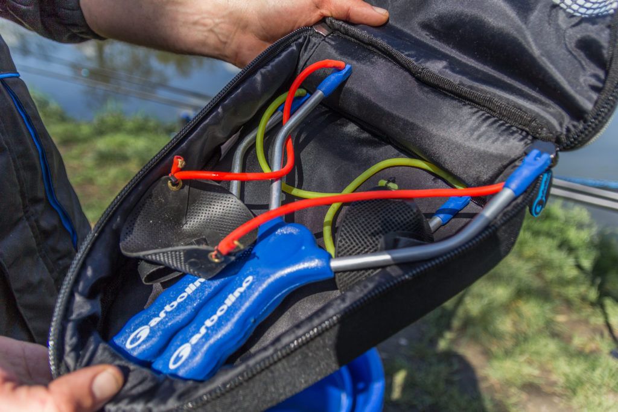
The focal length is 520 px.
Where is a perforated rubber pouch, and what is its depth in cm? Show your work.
Pixel: (184, 227)
Opposite edges: (121, 236), (252, 215)
Apparent size = sqrt((252 - 121)**2 + (236 - 215)**2) = 133 px
True size ~ 9.0 cm
Depth = focal length * true size / apparent size = 520 * 9.0 / 133 = 35.2 cm
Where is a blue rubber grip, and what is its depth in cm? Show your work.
Pixel: (246, 300)
Opposite edges: (166, 373), (311, 234)
Apparent size = sqrt((311 - 166)**2 + (373 - 234)**2) = 201 px
True size ~ 12.4 cm
Depth = focal length * true size / apparent size = 520 * 12.4 / 201 = 32.1 cm
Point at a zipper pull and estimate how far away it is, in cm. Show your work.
Pixel: (541, 195)
Opposite edges: (534, 216), (550, 170)
Apparent size = sqrt((550 - 534)**2 + (216 - 170)**2) = 49 px
True size ~ 3.1 cm
Depth = focal length * true size / apparent size = 520 * 3.1 / 49 = 32.9 cm
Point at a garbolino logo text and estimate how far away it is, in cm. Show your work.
Pixel: (207, 324)
Opposite edges: (170, 368), (251, 276)
Apparent size = sqrt((251 - 170)**2 + (368 - 276)**2) = 123 px
True size ~ 7.4 cm
Depth = focal length * true size / apparent size = 520 * 7.4 / 123 = 31.3 cm
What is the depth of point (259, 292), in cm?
32.3
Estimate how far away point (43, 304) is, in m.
0.40
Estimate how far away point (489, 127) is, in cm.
34.6
